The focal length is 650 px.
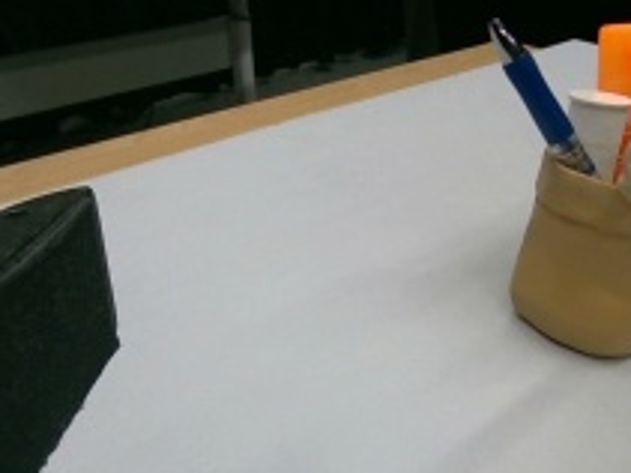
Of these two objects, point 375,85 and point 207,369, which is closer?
point 207,369

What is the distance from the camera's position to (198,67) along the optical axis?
194.6 cm

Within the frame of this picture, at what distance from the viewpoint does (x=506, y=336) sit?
11.11 inches

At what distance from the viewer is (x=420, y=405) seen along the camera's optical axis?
0.250 metres

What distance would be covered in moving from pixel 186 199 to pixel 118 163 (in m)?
0.109

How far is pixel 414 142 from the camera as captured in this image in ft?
1.533

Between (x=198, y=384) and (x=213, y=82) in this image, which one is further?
(x=213, y=82)

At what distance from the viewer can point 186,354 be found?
281 millimetres

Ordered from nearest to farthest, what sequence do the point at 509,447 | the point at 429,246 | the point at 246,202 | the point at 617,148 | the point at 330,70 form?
the point at 509,447 → the point at 617,148 → the point at 429,246 → the point at 246,202 → the point at 330,70

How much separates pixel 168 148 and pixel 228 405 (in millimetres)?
297

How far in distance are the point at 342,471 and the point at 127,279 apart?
158 millimetres

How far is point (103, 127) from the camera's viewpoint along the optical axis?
85.75 inches

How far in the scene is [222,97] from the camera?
2.396 meters

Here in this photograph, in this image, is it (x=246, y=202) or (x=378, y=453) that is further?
(x=246, y=202)

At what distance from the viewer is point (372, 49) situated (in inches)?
110.10

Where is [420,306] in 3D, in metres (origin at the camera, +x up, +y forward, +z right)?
(-0.033, 0.304, 0.050)

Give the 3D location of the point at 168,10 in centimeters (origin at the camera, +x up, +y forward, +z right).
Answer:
(74.3, 217.3, -47.6)

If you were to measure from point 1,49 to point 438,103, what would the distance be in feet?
5.823

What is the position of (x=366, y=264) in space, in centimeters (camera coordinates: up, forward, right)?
(-1.5, 33.5, 2.7)

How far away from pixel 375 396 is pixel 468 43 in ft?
4.556

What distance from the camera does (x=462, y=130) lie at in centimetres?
48.8

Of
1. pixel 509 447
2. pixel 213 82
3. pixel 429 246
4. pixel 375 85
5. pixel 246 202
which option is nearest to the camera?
pixel 509 447

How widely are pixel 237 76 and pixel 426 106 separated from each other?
4.929 ft
